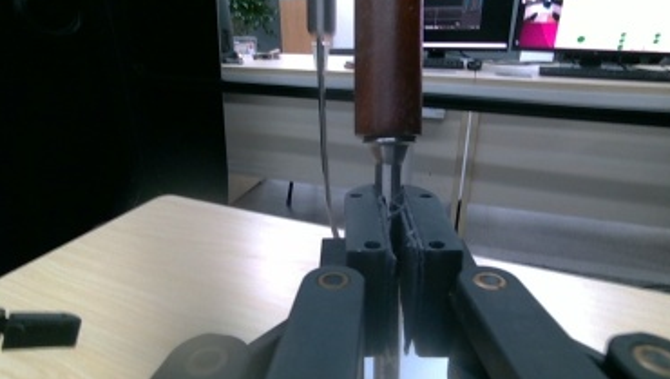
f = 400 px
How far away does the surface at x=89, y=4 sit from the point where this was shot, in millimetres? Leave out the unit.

1302

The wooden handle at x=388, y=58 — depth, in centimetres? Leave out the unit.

9.8

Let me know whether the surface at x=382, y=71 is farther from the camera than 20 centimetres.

Nope

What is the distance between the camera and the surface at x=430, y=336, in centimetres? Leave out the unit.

7.7

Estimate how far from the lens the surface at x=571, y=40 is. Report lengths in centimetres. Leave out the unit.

141.1

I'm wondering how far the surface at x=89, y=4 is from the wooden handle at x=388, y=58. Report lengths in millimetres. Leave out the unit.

1554

